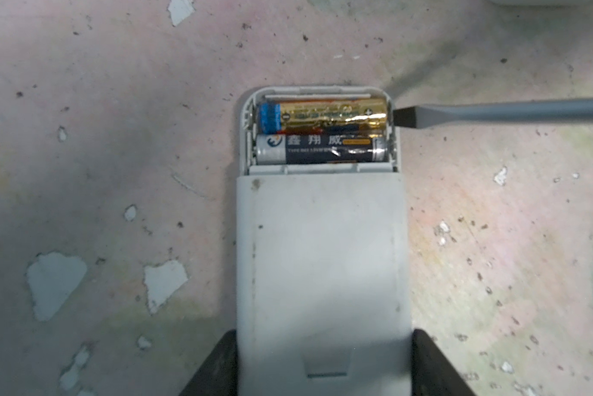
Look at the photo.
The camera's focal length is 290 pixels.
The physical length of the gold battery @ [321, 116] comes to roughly 0.044 m.
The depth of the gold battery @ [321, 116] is 0.098 m.
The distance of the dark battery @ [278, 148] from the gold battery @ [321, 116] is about 0.018 m.
